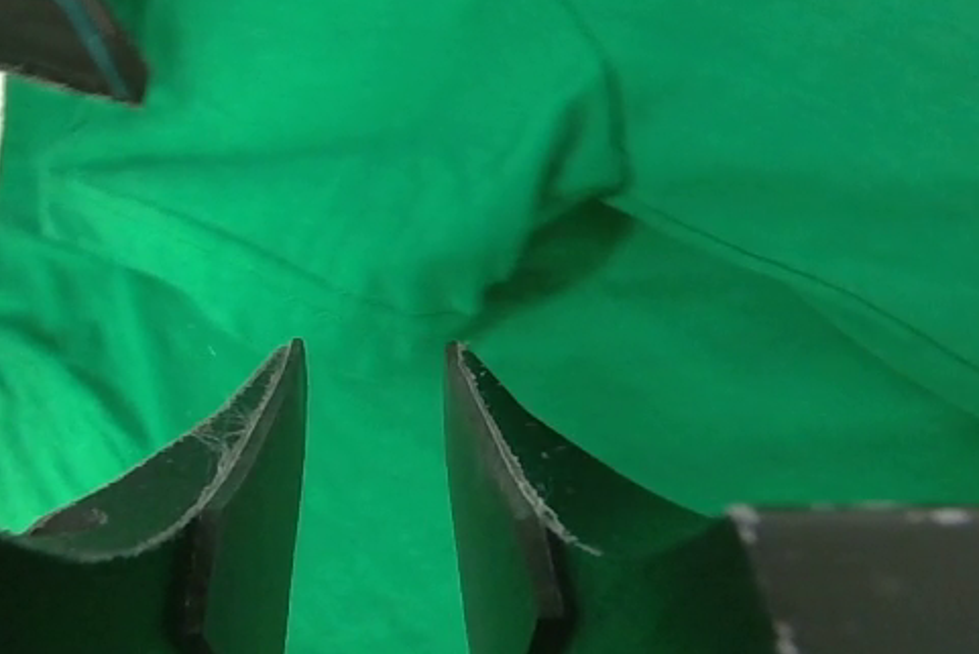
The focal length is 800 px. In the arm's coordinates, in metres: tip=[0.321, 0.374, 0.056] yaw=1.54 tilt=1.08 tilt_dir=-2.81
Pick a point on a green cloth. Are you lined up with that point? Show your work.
Green cloth: pixel (619, 76)
Where the gripper would land if it went straight down: (472, 362)
Error right in the image ≈ 0.039 m
Error up in the image ≈ 0.058 m
Image right, in the arm's axes = (cos(yaw), sin(yaw)) = (cos(1.54), sin(1.54)) = (0.031, 1.000)
Image up, in the arm's axes = (-sin(yaw), cos(yaw)) = (-1.000, 0.031)
Move = error right · image right + error up · image up = 0.039 · (0.031, 1.000) + 0.058 · (-1.000, 0.031) = (-0.057, 0.041) m
New position = tip + move = (0.321, 0.374) + (-0.057, 0.041) = (0.264, 0.415) m
Distance to move = √((-0.057)² + 0.041²) = 0.070 m
Lined up (within 0.02 m)? 0.070 ≥ 0.02, so no
